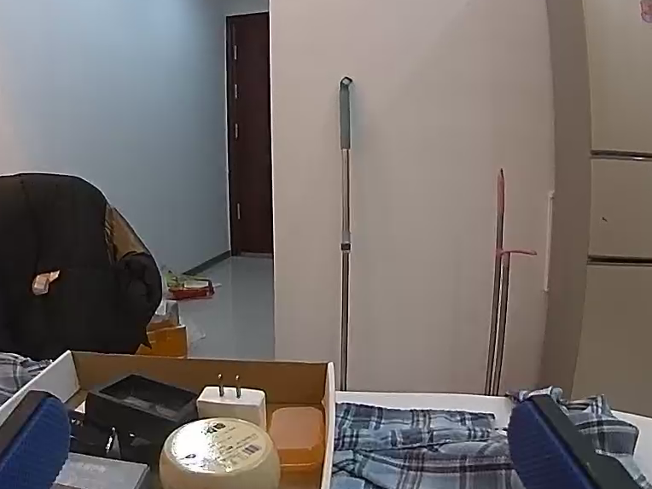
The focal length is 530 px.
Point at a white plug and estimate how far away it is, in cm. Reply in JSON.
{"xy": [232, 405], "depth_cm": 34.5}
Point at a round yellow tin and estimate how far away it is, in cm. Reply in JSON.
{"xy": [221, 462], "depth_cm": 27.7}
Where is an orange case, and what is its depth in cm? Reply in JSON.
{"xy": [298, 437], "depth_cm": 35.1}
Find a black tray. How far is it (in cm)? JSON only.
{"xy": [140, 401], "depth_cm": 33.9}
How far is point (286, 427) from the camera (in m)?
0.363
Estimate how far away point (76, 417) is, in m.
0.325
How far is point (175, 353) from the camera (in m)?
2.366
